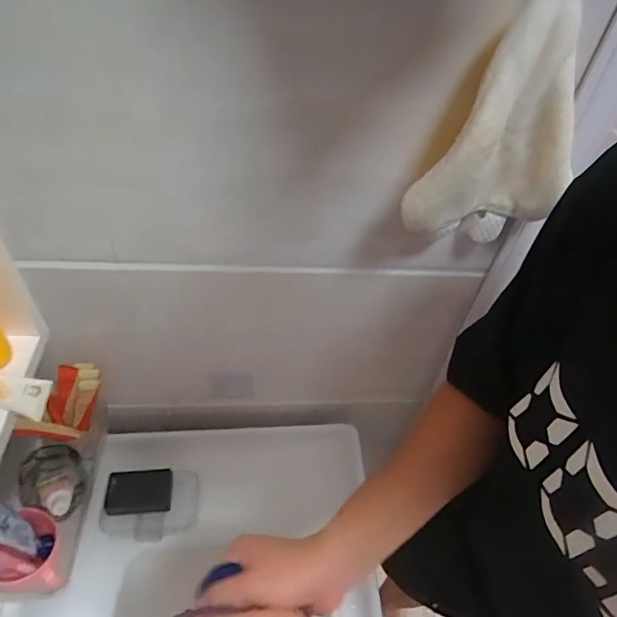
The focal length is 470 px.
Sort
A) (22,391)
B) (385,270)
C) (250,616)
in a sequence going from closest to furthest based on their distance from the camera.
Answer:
1. (250,616)
2. (22,391)
3. (385,270)

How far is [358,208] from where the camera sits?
0.483 m

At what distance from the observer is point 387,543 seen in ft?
1.416

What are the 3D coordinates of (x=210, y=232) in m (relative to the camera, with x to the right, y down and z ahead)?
(-0.104, -0.082, 0.505)

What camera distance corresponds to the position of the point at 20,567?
1.755 ft

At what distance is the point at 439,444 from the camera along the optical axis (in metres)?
0.460

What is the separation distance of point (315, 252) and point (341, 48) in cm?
21.5

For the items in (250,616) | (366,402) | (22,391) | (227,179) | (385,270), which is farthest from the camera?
(366,402)

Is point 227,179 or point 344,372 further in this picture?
point 344,372

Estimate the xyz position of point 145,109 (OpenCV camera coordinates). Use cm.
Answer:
(-14.0, -17.2, 40.8)

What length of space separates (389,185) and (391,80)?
4.05 inches

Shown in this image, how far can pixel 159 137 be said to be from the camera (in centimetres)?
43.9

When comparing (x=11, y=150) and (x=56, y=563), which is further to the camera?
(x=56, y=563)

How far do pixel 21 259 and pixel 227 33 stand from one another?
324 millimetres

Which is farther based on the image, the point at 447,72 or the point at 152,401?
the point at 152,401

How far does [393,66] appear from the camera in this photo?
380 mm

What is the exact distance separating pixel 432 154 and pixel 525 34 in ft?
0.438

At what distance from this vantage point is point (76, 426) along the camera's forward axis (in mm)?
659

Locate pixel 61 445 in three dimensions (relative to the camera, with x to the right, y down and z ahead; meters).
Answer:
(-0.316, 0.176, 0.615)

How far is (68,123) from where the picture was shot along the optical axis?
42.1cm

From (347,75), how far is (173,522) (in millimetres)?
626

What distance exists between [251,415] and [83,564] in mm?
305

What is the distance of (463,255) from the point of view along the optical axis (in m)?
0.526
